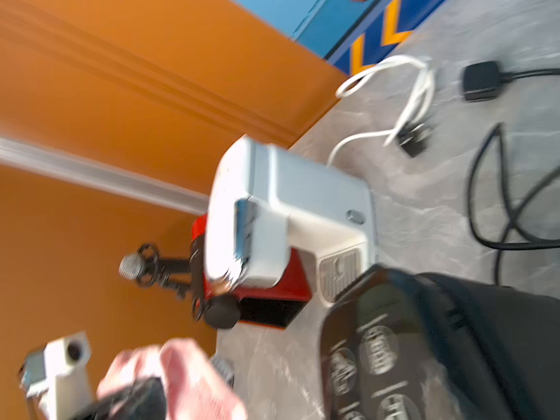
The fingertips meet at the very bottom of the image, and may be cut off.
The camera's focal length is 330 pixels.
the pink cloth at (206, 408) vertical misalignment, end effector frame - down by 8.4 inches
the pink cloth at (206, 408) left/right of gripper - left
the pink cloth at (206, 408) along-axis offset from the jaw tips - 5.4 inches
